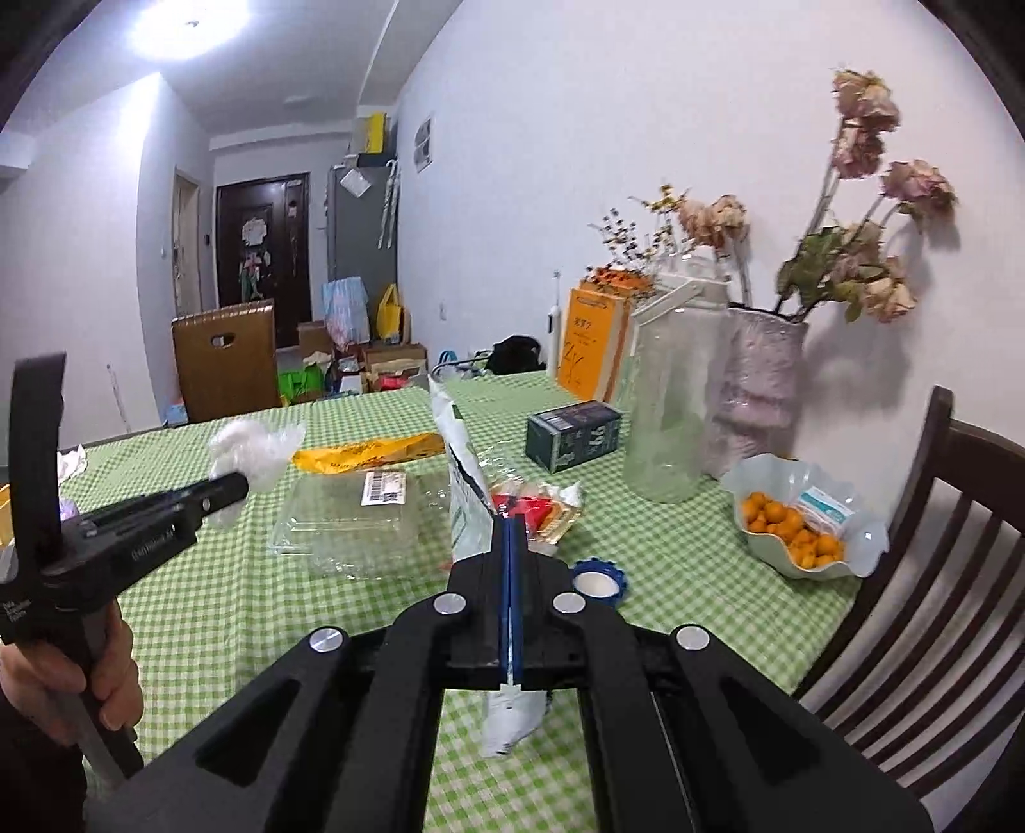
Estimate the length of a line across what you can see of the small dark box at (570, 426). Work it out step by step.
True size ≈ 8.1 cm
Edge pixels: (565, 406), (581, 463)
Size in the image = √((581 − 565)² + (463 − 406)²) = 59 px
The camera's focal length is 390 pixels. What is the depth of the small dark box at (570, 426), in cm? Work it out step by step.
Distance = focal length × true size ÷ size in the image = 390 × 8.1 ÷ 59 = 53.5 cm
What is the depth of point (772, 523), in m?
0.352
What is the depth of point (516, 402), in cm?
73.8
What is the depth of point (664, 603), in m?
0.309
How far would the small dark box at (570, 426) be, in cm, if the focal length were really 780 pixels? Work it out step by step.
Distance = focal length × true size ÷ size in the image = 780 × 8.1 ÷ 59 = 107.1 cm
